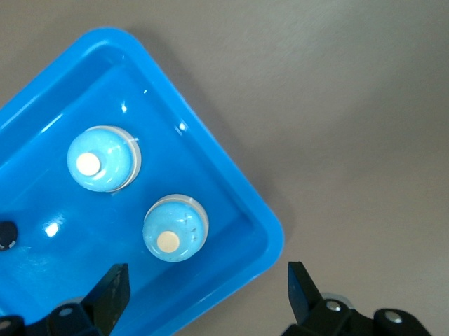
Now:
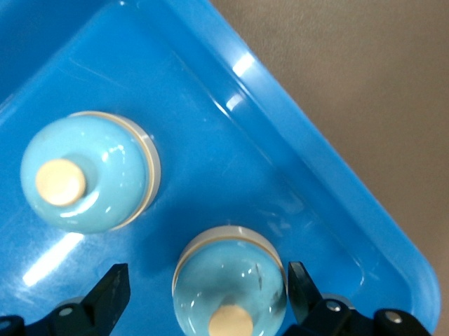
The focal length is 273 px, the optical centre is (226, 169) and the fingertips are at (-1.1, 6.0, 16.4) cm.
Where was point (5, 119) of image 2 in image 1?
[56, 125]
